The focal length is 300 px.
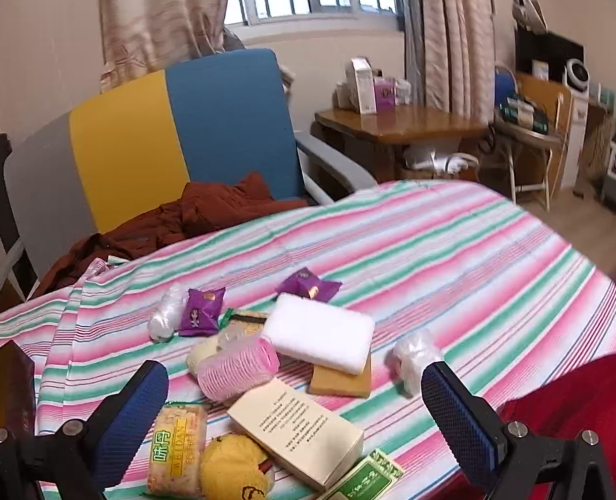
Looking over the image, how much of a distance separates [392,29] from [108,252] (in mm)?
1585

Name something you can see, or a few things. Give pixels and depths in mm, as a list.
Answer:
- pink hair roller [239,369]: 218 mm
- white foam block [318,334]: 260 mm
- cream printed carton [295,431]: 189 mm
- pink-and-green striped tablecloth [469,273]: 376 mm

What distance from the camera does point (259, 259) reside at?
1.469 ft

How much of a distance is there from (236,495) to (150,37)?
1.276 metres

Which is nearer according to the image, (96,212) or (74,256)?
(74,256)

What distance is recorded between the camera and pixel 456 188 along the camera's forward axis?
0.581 m

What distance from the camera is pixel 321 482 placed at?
15.4 cm

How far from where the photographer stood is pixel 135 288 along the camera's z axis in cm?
42.0

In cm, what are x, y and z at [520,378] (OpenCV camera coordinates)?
(22.4, 12.7, 23.7)

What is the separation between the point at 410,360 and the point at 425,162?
2.859 feet

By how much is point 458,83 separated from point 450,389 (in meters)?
1.516

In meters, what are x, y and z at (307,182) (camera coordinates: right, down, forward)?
(-0.001, -0.246, 1.096)

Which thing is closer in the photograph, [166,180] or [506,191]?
[166,180]

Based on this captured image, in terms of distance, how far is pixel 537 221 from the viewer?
0.463 meters

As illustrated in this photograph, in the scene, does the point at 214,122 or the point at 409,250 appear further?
the point at 214,122

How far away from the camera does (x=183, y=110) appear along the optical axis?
2.782 ft

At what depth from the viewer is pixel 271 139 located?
0.967m

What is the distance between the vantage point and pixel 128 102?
0.788 metres
